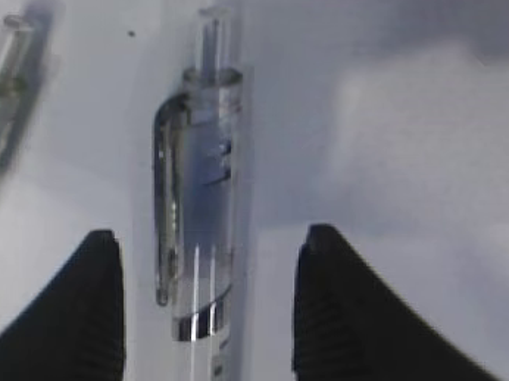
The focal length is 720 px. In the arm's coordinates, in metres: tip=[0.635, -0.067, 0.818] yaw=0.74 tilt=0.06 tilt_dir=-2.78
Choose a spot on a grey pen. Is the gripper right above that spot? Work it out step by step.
Grey pen: at (203, 168)
Where the gripper would land: (205, 214)
Offset right in the image ≈ 0.000 m
Offset up in the image ≈ 0.008 m
Image right, in the arm's axes = (cos(yaw), sin(yaw)) = (cos(0.74), sin(0.74)) = (0.738, 0.674)
Image up, in the arm's axes = (-sin(yaw), cos(yaw)) = (-0.674, 0.738)
Move = offset right · image right + offset up · image up = 0.000 · (0.738, 0.674) + 0.008 · (-0.674, 0.738) = (-0.005, 0.006) m
New position = tip + move = (0.635, -0.067) + (-0.005, 0.006) = (0.630, -0.061) m
Distance to move = √((-0.005)² + 0.006²) = 0.008 m
Lined up (within 0.02 m)? 0.008 < 0.02, so yes
